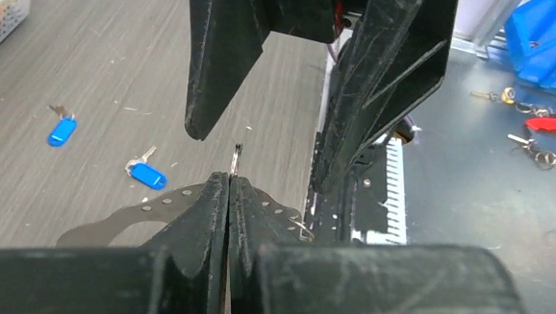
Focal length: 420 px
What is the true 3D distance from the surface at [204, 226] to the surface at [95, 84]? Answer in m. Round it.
0.56
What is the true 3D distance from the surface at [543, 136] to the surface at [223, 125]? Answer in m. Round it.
0.52
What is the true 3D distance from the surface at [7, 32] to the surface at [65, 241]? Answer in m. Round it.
0.37
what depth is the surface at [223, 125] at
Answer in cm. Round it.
59
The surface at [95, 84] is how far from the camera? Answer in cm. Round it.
58
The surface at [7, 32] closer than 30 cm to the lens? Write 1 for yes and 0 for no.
0
